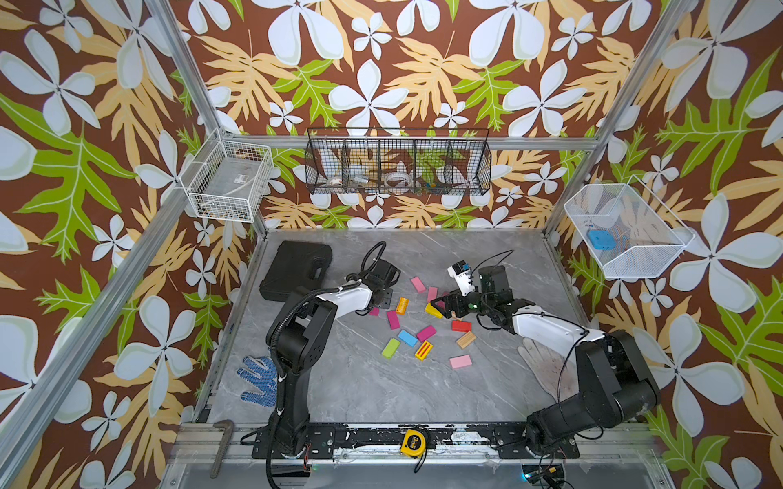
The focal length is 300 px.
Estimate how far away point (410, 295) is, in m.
1.038
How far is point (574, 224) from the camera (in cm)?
84.5
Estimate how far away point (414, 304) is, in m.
1.017
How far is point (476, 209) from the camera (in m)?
1.193
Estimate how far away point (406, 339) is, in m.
0.923
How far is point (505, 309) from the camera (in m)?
0.670
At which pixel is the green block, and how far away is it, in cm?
(388, 351), 90.2 cm
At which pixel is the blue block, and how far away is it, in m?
(410, 339), 0.922 m
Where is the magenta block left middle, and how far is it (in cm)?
(392, 317), 98.2 cm
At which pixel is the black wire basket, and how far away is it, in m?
(380, 161), 0.987 m
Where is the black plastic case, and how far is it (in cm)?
(290, 258), 106.2 cm
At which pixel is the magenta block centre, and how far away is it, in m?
(427, 333), 0.949 m
